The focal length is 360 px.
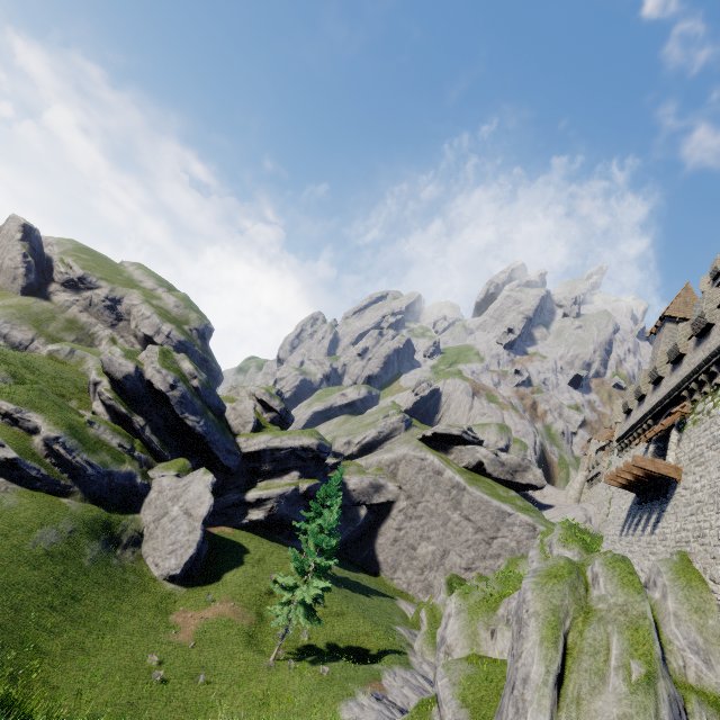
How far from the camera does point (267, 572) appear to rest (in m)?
34.7

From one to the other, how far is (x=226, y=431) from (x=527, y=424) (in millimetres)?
61536

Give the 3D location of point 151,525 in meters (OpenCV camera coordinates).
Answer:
(-19.11, 15.20, 32.97)

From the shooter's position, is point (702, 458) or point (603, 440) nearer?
point (702, 458)

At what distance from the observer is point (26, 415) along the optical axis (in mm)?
30500

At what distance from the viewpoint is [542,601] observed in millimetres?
10805

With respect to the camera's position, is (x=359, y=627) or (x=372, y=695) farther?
(x=359, y=627)

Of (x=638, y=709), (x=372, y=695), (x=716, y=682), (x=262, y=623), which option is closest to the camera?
(x=638, y=709)

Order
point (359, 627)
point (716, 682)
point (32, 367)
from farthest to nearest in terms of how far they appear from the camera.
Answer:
1. point (32, 367)
2. point (359, 627)
3. point (716, 682)

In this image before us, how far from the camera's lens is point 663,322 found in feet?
120

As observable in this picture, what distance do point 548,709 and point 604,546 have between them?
850 inches

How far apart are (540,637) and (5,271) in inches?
3102

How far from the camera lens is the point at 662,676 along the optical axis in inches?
339

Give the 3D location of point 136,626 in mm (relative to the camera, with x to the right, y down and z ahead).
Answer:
(-15023, 17899, 24219)

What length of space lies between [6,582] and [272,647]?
17.3m

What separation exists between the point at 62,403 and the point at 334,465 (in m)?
33.5

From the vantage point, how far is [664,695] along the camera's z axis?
324 inches

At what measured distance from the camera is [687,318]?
3497cm

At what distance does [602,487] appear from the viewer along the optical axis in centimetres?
4969

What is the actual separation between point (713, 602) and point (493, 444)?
57730 millimetres

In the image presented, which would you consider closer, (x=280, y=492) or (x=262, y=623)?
(x=262, y=623)

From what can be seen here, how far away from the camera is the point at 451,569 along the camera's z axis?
43094 millimetres

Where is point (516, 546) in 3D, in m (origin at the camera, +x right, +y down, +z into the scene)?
(17.56, 20.83, 40.28)
